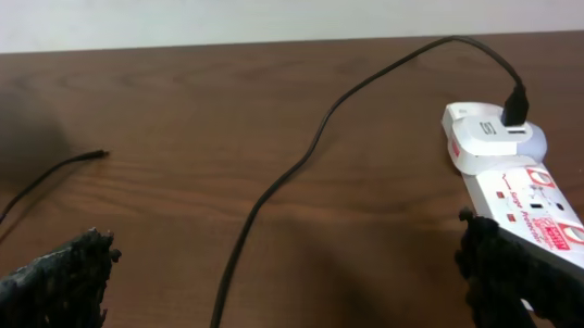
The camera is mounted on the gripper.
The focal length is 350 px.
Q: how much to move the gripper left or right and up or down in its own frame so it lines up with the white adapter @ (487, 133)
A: The gripper should go 17.3 cm to the right and 5.0 cm down.
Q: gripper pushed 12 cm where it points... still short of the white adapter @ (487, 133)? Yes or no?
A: yes
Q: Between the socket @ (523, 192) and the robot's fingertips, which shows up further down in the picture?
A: In the picture, the robot's fingertips appear further down.
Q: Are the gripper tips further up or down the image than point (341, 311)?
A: In the image, the gripper tips appear further up.
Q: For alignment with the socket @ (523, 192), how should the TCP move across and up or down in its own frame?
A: To center the socket @ (523, 192) on the tool axis, the gripper moves 19.6 cm to the right and 8.9 cm down.
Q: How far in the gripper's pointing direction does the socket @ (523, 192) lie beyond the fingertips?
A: 16.2 cm along the approach axis.
